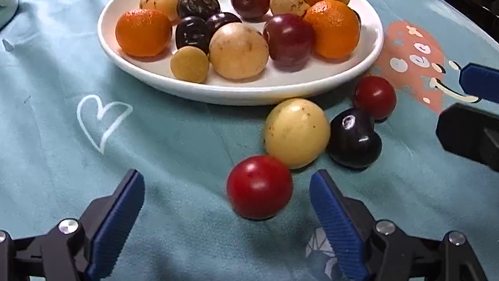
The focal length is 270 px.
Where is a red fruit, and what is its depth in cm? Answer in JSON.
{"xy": [259, 184], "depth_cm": 11.8}
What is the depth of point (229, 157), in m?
0.152
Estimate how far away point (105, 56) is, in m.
0.230
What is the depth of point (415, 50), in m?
0.223
